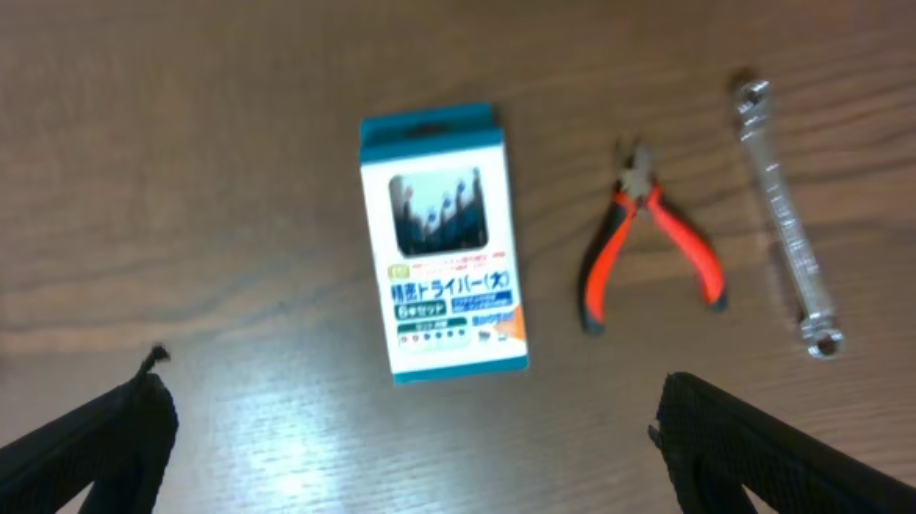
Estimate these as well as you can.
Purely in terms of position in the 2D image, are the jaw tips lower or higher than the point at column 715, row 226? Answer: lower
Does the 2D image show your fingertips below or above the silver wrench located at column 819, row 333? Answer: below
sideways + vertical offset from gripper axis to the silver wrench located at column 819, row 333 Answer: 23.2 cm right, 10.1 cm down
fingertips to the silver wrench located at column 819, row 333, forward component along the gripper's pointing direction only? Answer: 16.6 cm
